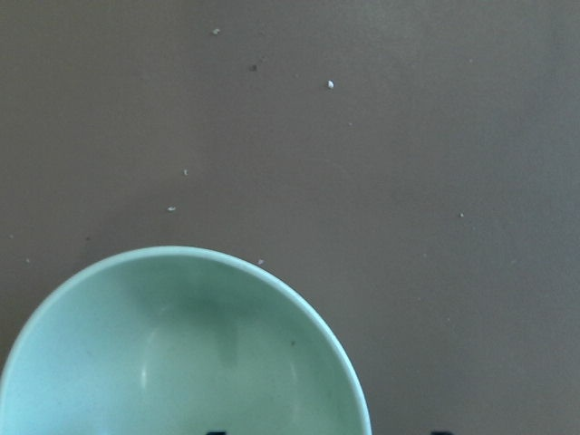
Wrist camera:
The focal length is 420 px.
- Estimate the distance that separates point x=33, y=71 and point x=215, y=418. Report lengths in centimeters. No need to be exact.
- The distance is about 19 cm.
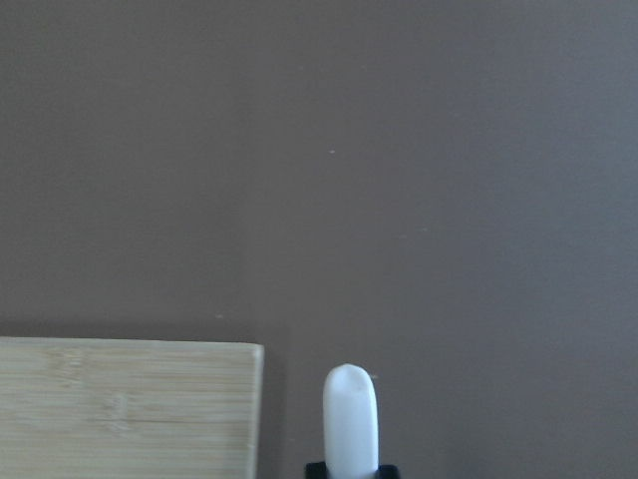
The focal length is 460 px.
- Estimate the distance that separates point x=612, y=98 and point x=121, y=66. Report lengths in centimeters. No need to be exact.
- The distance is about 24 cm.
